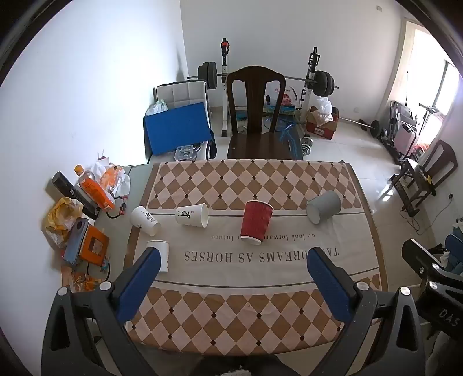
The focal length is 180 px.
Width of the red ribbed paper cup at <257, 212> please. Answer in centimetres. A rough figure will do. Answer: Around 8 centimeters.
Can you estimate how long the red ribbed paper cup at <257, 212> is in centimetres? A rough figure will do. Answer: Around 12 centimeters.
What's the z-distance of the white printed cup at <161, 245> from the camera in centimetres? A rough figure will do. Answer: Around 47 centimeters.
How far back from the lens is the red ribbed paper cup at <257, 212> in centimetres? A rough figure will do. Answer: Around 51 centimeters.
